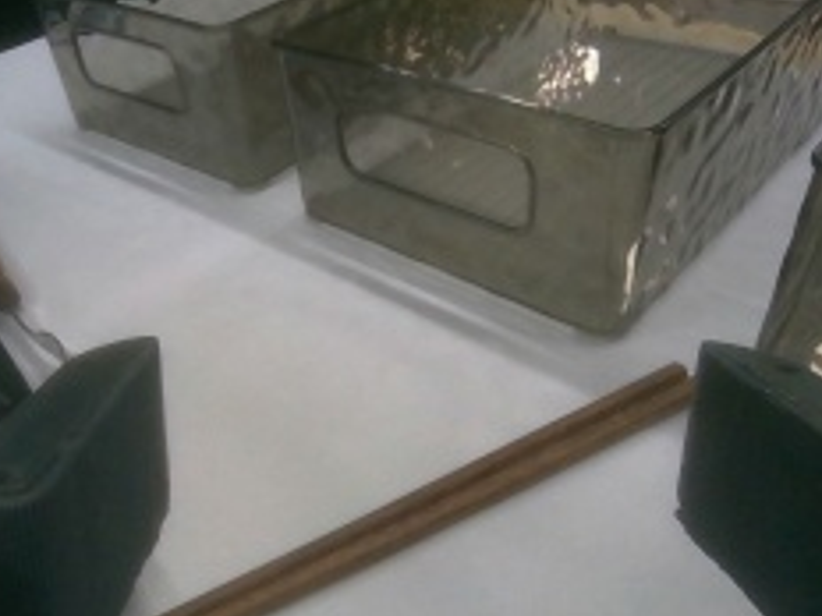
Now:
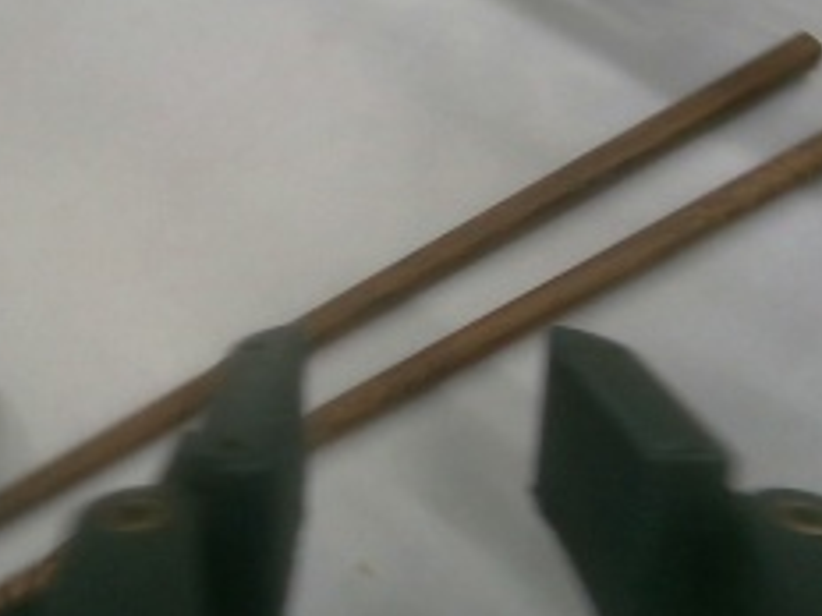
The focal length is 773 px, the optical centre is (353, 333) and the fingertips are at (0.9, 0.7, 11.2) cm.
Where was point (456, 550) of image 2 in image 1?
out of view
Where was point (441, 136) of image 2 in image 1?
[458, 417]
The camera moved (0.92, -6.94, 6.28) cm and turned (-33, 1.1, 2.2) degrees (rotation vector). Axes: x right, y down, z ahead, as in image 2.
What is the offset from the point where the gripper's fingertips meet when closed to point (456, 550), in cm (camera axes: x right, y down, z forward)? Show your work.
In image 1: out of view, so can't triangulate
Depth by eye ≈ 12.6 cm
Right of the camera = (x − centre x) × depth / focal length = (456 − 353) × 12.6 / 773 = 1.7 cm
Down from the camera = (y − centre y) × depth / focal length = (550 − 333) × 12.6 / 773 = 3.5 cm
From the fingertips = (right, down, depth) − fingertips = (1.7, 3.5, 12.6) − (0.9, 0.7, 11.2) = (0.8, 2.8, 1.4) cm
If I closed now, would that point be between the fingertips? no
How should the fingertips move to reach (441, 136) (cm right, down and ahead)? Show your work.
In image 1: (458, 417)
Lens distortion: small
Corrected for the turn = (458, 417) rotated by (33, -1.1, -2.2) degrees = (448, -62)
Disparity in y = -62 − 136 = -198 px
Pixels from centre = -62 − 333 = -395 px
Depth = (focal length × move down − pixels from centre × move ahead) / disparity = (773 × (-6.94) − (-395) × 6.28) / (-198) = (-5364.62 − (-2480.6)) / (-198) = -2884.02 / (-198) = 14.6 cm
Right of the camera = (x − centre x) × depth / focal length = (441 − 353) × 14.6 / 773 = 1.7 cm
Down from the camera = (y − centre y) × depth / focal length = (136 − 333) × 14.6 / 773 = -3.7 cm
From the fingertips = (right, down, depth) − fingertips = (1.7, -3.7, 14.6) − (0.9, 0.7, 11.2) = (0.8, -4.4, 3.4) cm
If I closed now, would that point be between the fingertips? no
